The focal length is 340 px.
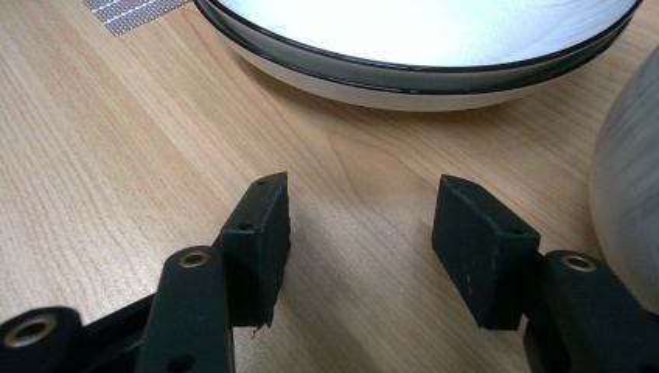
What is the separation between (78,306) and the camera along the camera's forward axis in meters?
0.10

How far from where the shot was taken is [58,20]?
16.5cm

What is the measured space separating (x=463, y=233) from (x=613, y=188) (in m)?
0.03

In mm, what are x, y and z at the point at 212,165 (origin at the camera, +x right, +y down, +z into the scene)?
(-42, -7, 123)

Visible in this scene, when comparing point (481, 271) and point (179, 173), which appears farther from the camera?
point (179, 173)

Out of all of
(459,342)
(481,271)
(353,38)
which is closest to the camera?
(481,271)

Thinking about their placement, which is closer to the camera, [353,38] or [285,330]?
[285,330]

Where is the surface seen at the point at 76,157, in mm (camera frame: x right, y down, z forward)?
(-94, -10, 124)

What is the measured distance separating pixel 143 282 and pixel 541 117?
15.5cm

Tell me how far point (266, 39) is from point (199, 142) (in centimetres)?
5.0

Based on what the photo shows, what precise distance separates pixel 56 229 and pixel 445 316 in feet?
0.41

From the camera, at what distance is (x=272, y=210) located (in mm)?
77

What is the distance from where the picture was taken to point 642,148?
0.07m

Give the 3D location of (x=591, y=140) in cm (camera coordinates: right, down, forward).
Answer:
(10.0, -1.7, 12.8)

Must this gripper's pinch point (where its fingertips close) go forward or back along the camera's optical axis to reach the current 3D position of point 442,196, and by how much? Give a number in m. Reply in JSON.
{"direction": "back", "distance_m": 0.023}

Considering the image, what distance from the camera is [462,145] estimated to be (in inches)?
5.01

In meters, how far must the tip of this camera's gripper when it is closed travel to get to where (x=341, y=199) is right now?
0.006

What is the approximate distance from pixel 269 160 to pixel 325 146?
2.1 centimetres

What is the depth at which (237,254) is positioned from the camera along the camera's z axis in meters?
0.07

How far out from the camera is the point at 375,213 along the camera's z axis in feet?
0.37

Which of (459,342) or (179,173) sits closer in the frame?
(459,342)

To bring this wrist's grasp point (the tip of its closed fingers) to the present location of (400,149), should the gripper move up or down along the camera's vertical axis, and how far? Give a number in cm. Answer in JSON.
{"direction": "up", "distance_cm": 2.0}

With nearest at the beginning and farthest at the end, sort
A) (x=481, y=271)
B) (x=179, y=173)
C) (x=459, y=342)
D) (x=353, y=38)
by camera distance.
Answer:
(x=481, y=271), (x=459, y=342), (x=179, y=173), (x=353, y=38)

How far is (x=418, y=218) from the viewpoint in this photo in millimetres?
112

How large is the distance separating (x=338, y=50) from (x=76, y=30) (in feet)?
0.42

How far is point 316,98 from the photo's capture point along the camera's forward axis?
0.455 feet

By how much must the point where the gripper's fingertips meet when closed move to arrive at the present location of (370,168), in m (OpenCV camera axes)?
(0.006, -0.013, 0.010)
